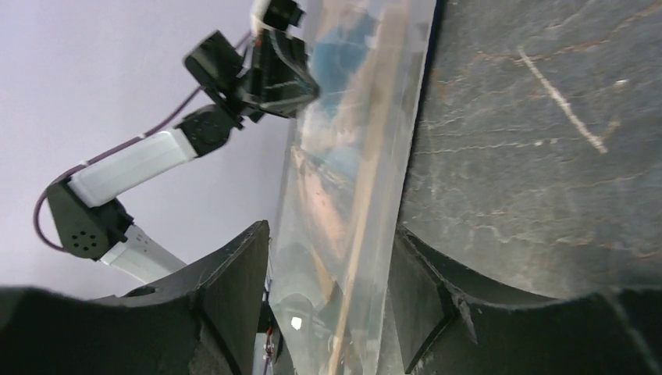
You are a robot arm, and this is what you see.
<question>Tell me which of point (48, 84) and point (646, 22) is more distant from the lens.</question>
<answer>point (48, 84)</answer>
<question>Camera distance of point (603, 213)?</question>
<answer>11.6 cm</answer>
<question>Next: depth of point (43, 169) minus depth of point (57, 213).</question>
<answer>32.2 cm</answer>
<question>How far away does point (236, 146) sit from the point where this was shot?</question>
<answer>88.5 cm</answer>
